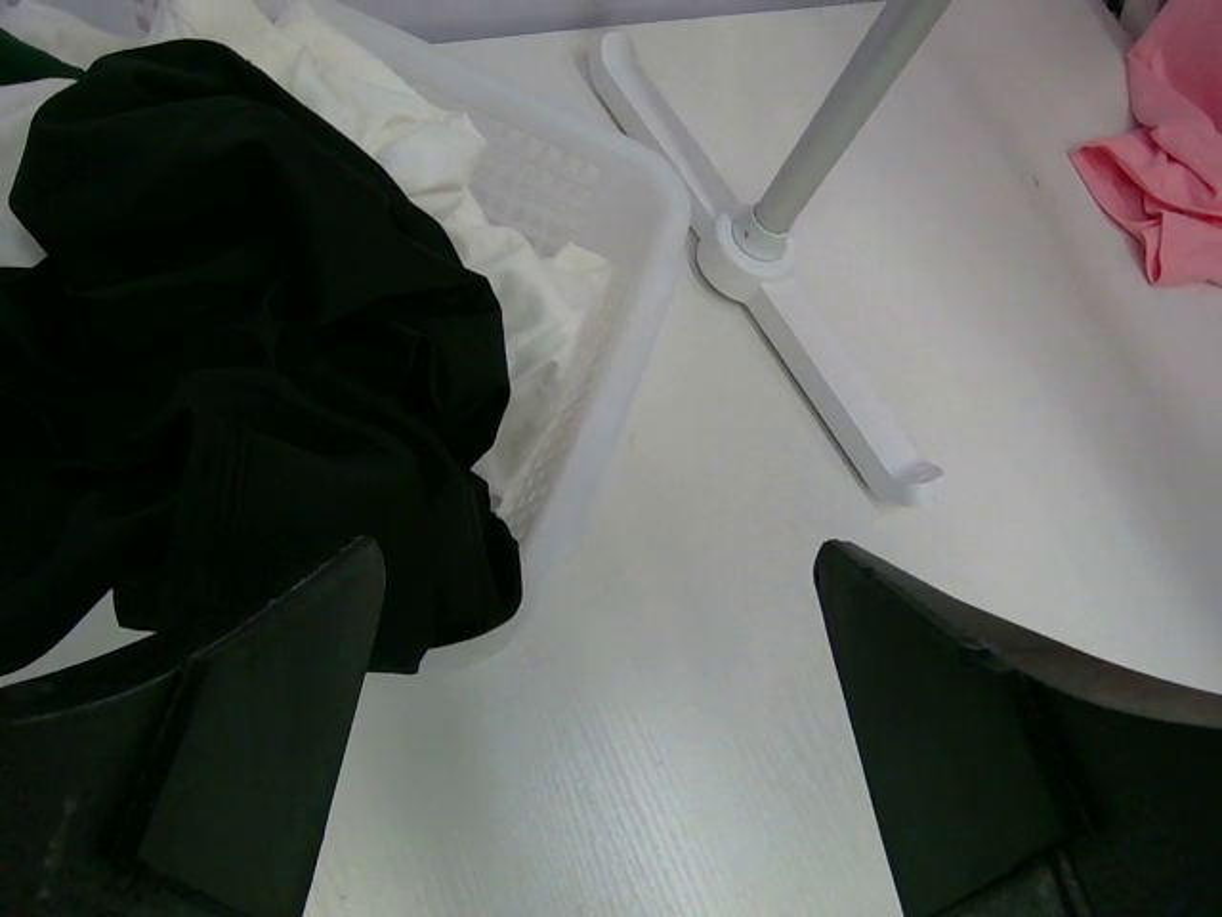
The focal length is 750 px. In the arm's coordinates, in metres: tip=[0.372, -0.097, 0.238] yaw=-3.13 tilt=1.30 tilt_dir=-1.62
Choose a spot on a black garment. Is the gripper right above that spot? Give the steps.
Black garment: at (231, 344)
Going straight down, the gripper lands at: (503, 701)
Error right in the image ≈ -0.108 m
Error up in the image ≈ 0.093 m
Image right, in the arm's axes = (cos(yaw), sin(yaw)) = (cos(-3.13), sin(-3.13)) = (-1.000, -0.012)
Image up, in the arm's axes = (-sin(yaw), cos(yaw)) = (0.012, -1.000)
Move = error right * image right + error up * image up = -0.108 * (-1.000, -0.012) + 0.093 * (0.012, -1.000) = (0.109, -0.092) m
Target = tip + move = (0.372, -0.097) + (0.109, -0.092) = (0.481, -0.189) m
Length of the move = sqrt(0.109^2 + (-0.092)^2) = 0.143 m
Lined up (within 0.02 m)? 0.143 >= 0.02, so no
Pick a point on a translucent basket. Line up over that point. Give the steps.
Translucent basket: at (631, 249)
Going straight down, the gripper lands at: (503, 701)
Error right in the image ≈ 0.041 m
Error up in the image ≈ 0.207 m
Image right, in the arm's axes = (cos(yaw), sin(yaw)) = (cos(-3.13), sin(-3.13)) = (-1.000, -0.012)
Image up, in the arm's axes = (-sin(yaw), cos(yaw)) = (0.012, -1.000)
Move = error right * image right + error up * image up = 0.041 * (-1.000, -0.012) + 0.207 * (0.012, -1.000) = (-0.039, -0.207) m
Target = tip + move = (0.372, -0.097) + (-0.039, -0.207) = (0.333, -0.304) m
Length of the move = sqrt((-0.039)^2 + (-0.207)^2) = 0.211 m
Already lined up (within 0.02 m)? 0.211 >= 0.02, so no
